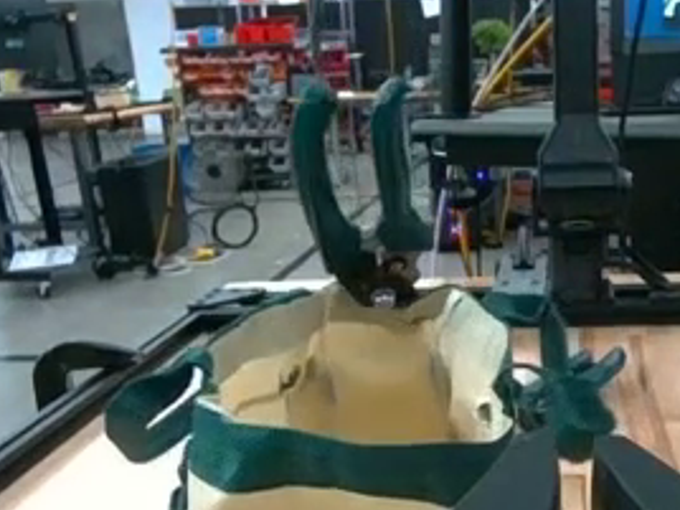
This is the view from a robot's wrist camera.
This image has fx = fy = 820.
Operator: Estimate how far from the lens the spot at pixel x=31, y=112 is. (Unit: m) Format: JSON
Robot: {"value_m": 3.69}
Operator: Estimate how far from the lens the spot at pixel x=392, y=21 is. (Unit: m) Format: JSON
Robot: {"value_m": 4.33}
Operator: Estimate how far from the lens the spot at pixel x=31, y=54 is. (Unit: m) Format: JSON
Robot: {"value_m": 3.89}
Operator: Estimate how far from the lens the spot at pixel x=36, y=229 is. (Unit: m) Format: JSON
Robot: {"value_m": 3.92}
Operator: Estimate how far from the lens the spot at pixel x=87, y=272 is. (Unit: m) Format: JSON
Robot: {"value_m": 3.71}
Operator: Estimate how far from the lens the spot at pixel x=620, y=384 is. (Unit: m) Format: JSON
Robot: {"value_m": 0.53}
